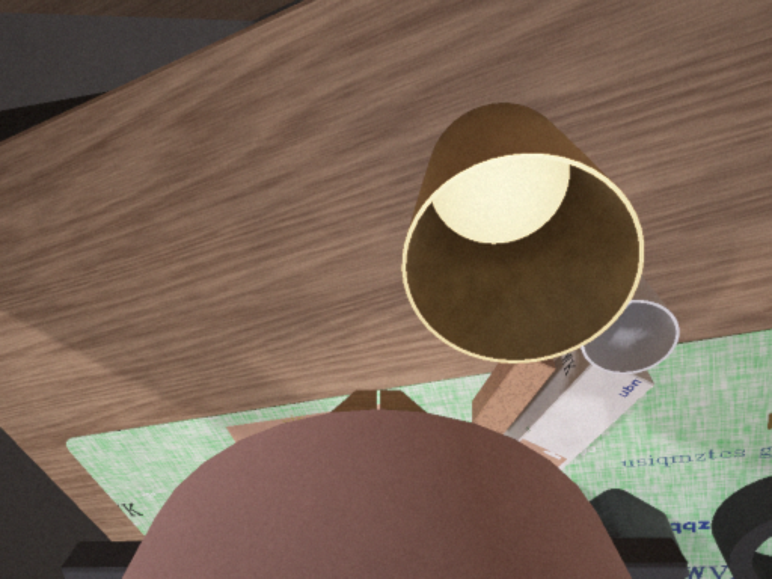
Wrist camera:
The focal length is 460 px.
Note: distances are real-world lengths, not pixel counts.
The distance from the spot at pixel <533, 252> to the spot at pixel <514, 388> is 8.4 centimeters.
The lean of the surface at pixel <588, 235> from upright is 1°.
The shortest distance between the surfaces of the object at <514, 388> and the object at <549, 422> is 0.4 centimeters.
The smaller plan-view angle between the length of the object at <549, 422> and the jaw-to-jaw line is 66°.
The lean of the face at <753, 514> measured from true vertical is 0°.
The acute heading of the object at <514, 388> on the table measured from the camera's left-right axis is 68°.
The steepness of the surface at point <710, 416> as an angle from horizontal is 0°.
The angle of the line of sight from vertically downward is 31°.
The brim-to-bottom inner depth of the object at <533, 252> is 9.0 centimeters.
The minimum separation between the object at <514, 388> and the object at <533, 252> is 5.8 centimeters.
